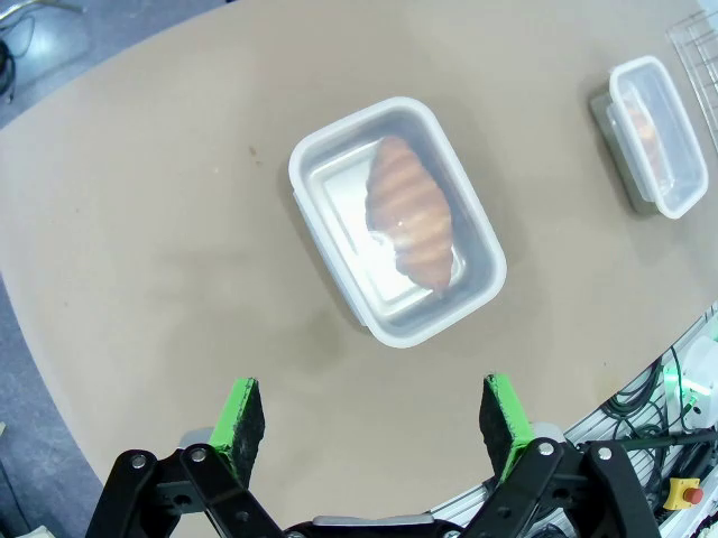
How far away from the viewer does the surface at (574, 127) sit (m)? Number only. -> 0.404
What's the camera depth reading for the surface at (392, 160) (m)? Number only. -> 0.347
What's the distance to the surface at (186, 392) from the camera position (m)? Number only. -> 0.362
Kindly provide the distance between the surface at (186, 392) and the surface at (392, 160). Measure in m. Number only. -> 0.292
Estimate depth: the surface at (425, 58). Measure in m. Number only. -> 0.375
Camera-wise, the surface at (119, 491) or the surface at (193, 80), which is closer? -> surface at (119, 491)
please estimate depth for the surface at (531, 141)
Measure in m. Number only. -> 0.397
